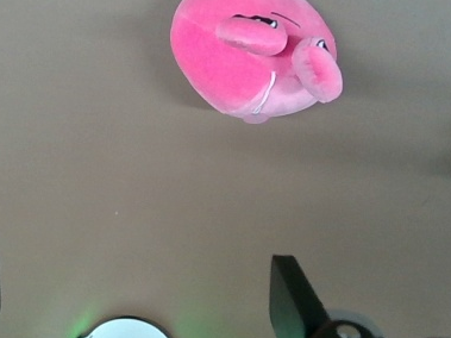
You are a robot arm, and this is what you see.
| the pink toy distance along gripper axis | 25.7 centimeters |
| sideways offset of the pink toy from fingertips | 9.0 centimeters right |
